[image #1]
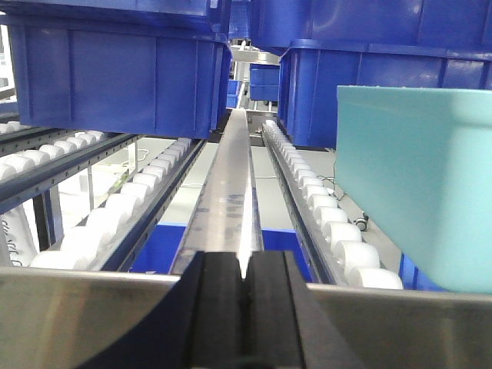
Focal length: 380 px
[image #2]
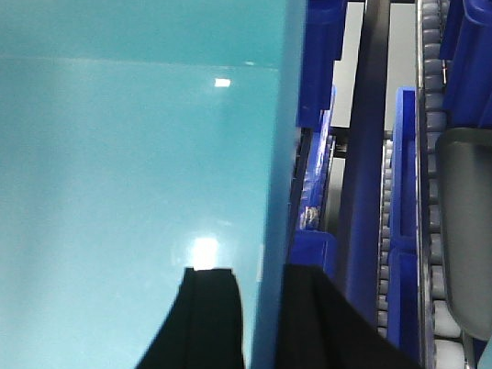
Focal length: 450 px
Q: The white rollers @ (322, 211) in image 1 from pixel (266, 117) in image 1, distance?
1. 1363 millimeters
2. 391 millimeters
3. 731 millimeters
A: 3
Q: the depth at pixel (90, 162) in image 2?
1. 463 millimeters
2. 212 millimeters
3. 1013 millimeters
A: 2
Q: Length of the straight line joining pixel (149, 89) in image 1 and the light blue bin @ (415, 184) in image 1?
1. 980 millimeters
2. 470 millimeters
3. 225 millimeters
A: 2
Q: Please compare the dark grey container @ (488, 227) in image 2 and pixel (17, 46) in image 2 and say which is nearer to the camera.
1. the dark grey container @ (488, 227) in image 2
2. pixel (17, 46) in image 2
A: 2
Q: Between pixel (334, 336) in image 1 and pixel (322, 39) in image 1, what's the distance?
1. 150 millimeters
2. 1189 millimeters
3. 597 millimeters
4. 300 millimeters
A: 3
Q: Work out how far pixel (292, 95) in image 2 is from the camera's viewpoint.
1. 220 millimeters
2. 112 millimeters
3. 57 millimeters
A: 2
